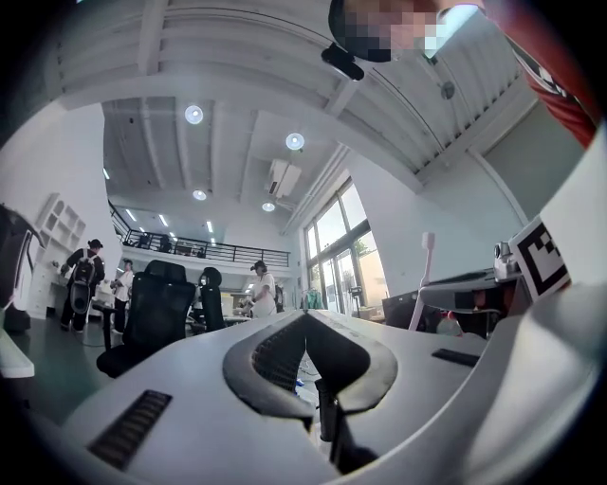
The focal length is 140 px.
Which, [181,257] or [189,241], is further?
[189,241]

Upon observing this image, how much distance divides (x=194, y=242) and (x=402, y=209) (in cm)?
772.6

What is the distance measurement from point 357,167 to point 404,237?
2455 millimetres

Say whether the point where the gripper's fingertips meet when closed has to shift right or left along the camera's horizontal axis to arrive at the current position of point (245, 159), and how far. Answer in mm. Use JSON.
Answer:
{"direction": "left", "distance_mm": 2311}

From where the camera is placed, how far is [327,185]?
4.951 m

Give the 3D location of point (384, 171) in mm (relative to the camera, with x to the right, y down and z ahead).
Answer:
(1870, -1546, 2820)

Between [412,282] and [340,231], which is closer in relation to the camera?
[412,282]

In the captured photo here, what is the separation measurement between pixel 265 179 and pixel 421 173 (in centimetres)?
569.2

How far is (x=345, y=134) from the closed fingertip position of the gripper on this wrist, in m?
1.753

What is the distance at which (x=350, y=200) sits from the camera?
438.6 cm

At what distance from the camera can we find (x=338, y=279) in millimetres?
4312

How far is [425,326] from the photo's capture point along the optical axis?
1.183 m

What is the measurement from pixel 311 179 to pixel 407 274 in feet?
17.349

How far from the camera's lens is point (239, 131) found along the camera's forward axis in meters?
4.168

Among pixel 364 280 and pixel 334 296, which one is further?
pixel 334 296

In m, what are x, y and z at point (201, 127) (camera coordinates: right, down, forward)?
(-3.603, -4.064, 3.745)

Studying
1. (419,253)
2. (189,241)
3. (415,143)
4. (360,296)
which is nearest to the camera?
(415,143)

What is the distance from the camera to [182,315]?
2.779 feet

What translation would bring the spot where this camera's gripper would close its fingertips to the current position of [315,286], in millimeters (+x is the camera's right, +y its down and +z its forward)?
(514, 1751, 5290)

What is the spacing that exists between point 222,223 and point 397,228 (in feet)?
22.789

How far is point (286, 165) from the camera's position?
467.4cm

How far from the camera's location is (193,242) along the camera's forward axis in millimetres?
5826

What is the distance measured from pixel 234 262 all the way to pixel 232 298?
14.797ft

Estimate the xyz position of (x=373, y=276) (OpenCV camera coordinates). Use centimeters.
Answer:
(173.6, 88.2, 324.1)

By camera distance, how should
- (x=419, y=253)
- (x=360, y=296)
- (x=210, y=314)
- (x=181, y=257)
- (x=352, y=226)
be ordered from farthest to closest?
(x=181, y=257) → (x=352, y=226) → (x=360, y=296) → (x=419, y=253) → (x=210, y=314)

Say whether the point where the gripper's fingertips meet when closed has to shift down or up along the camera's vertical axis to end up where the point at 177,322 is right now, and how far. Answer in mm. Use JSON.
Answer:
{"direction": "down", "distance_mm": 571}

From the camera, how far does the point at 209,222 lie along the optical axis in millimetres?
6150
